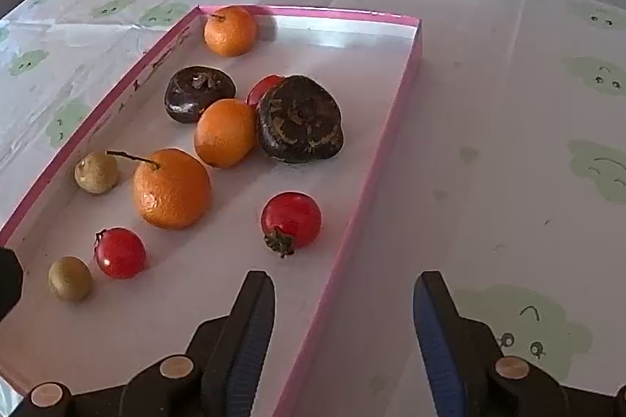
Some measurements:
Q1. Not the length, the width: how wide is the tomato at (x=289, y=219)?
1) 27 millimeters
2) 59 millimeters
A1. 1

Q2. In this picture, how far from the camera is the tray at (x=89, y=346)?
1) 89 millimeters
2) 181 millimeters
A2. 2

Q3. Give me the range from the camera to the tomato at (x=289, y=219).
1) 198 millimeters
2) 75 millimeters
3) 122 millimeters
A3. 1

